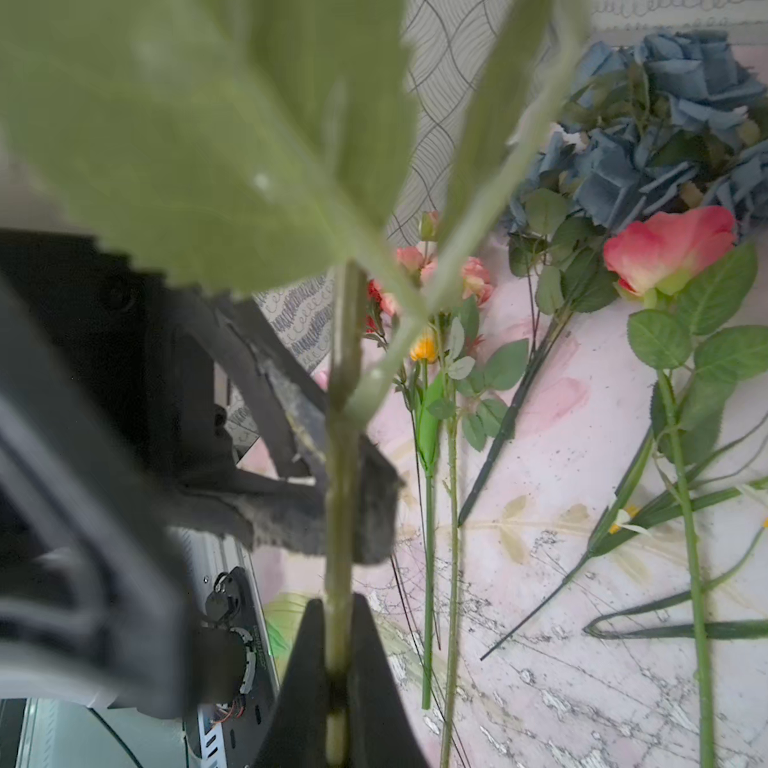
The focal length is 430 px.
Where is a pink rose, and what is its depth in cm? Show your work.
Position in the image: (672, 251)
Edges: (651, 216), (694, 276)
Apparent size = √((694 − 651)² + (276 − 216)²) = 74 px
Actual size ≈ 4.8 cm
Distance = focal length × actual size / apparent size = 430 × 4.8 / 74 = 27.9 cm
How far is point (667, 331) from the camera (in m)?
0.30
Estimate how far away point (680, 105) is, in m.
0.29
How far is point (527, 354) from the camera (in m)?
0.40
